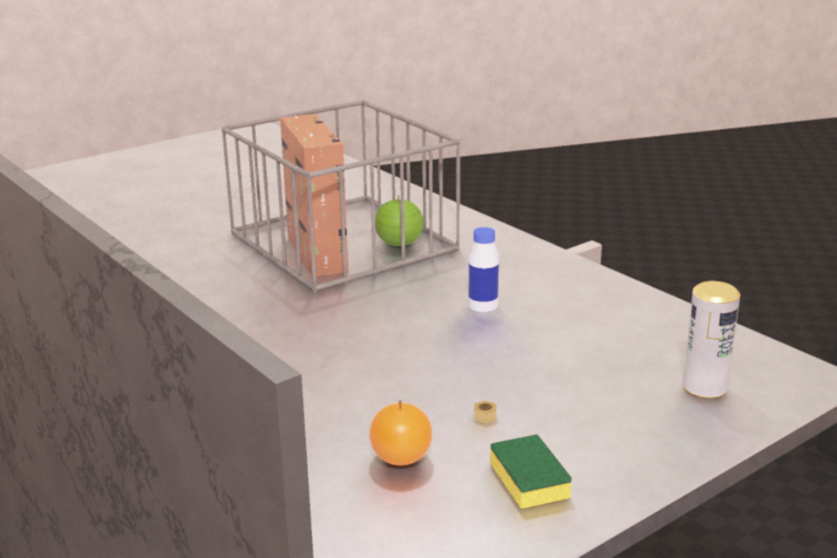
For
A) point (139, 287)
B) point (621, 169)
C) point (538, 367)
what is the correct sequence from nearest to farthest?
point (139, 287), point (538, 367), point (621, 169)

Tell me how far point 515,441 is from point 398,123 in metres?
3.545

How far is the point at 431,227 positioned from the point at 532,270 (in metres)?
0.169

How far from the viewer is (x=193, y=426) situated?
846 mm

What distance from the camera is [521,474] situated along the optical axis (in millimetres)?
1091

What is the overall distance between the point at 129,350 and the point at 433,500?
361 mm

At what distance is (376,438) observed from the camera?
1.131 m

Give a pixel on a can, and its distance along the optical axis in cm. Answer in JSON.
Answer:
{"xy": [711, 339], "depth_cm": 123.5}

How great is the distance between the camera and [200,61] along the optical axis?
13.902 ft

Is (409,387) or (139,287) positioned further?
(409,387)

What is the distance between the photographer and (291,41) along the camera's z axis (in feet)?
14.135

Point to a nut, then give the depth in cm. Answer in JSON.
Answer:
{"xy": [485, 411], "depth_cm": 122.5}

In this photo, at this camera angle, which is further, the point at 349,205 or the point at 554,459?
the point at 349,205

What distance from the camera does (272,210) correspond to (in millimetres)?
1850

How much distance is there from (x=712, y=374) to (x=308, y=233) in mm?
627

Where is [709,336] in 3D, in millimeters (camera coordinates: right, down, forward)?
(338, 67, 1234)

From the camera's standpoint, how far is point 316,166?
60.11 inches

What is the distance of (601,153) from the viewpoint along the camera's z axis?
15.589 ft

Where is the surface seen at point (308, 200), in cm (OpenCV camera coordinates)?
(-15.5, -11.0, 149.1)
